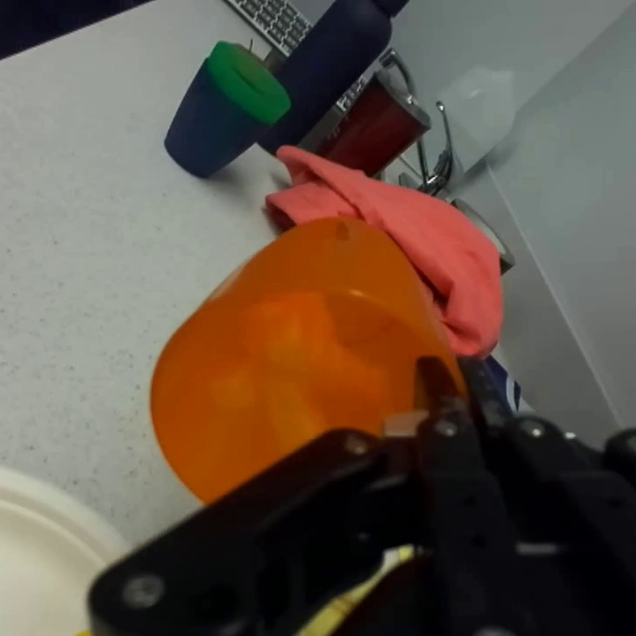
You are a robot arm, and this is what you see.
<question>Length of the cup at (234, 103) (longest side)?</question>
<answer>around 11.4 cm</answer>
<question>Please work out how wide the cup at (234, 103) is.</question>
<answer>around 6.8 cm</answer>
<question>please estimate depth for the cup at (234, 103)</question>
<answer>around 52.4 cm</answer>
